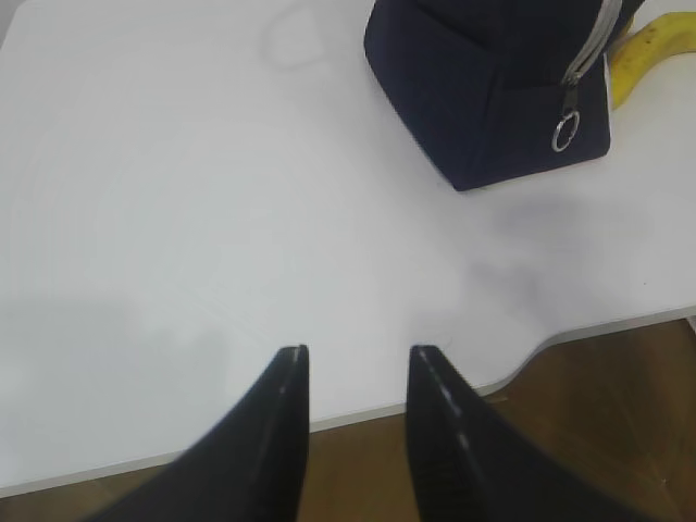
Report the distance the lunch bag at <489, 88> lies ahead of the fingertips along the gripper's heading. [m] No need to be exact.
~0.29 m.
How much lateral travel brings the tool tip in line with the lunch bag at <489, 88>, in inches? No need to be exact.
Right 4 in.
